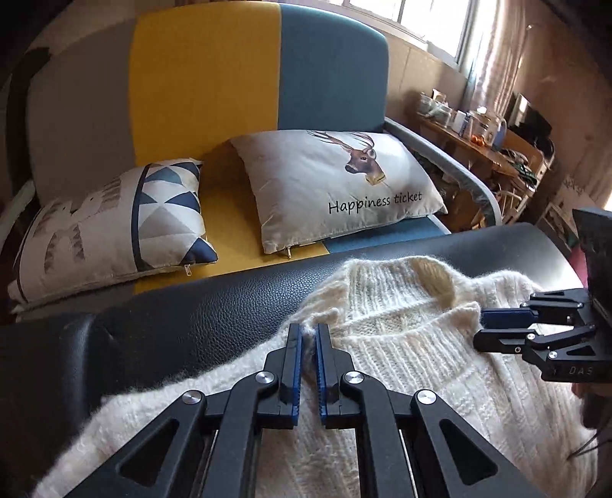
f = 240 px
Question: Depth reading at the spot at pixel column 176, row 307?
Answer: Approximately 5.5 in

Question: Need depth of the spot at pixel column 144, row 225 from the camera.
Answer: Approximately 12.2 in

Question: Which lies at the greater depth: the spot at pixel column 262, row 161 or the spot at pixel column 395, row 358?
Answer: The spot at pixel column 262, row 161

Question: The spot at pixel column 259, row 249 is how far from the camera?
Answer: Approximately 17.3 in

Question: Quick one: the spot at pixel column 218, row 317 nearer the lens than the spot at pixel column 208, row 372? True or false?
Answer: False

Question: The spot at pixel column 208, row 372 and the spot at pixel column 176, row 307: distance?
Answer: Approximately 2.1 in

